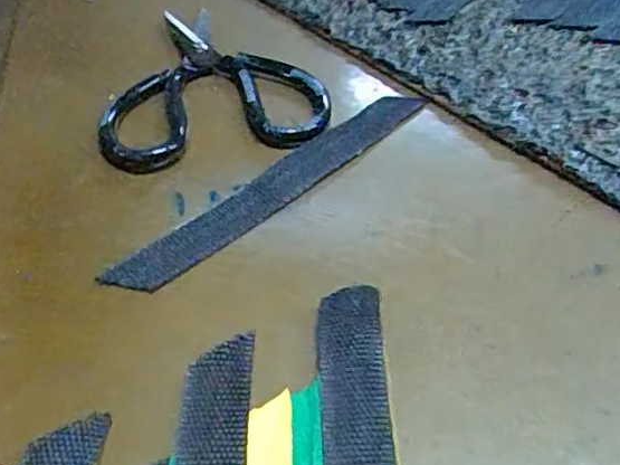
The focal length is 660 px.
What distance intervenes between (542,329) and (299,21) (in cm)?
30.2

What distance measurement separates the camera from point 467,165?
13.73 inches

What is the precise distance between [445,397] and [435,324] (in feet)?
0.108

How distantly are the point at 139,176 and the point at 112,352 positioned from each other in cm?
9.4

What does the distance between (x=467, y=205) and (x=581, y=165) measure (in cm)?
6.7

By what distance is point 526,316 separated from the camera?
10.62 inches

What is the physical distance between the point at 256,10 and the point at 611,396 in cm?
37.0

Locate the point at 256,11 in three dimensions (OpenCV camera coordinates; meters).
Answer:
(-0.040, -0.166, 0.492)

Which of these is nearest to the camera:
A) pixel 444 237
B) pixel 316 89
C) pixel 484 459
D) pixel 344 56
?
pixel 484 459

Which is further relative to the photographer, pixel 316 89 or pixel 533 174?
pixel 316 89

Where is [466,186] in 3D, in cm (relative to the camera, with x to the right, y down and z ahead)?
(8.0, -2.4, 33.5)

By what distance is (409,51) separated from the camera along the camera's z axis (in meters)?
0.414

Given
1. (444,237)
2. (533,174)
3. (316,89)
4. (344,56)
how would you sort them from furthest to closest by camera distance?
(344,56) > (316,89) > (533,174) > (444,237)

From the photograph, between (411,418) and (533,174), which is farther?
(533,174)

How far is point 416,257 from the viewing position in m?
0.300

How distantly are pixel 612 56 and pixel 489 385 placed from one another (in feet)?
0.722

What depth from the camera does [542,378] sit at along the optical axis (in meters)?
0.249

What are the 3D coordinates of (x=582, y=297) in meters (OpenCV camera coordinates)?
(0.116, 0.028, 0.279)

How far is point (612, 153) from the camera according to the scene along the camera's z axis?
336 millimetres

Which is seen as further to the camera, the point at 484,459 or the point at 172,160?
the point at 172,160

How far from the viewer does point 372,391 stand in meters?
0.250

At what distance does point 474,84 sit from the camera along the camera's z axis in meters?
0.386

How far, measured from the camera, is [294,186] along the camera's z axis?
333 mm
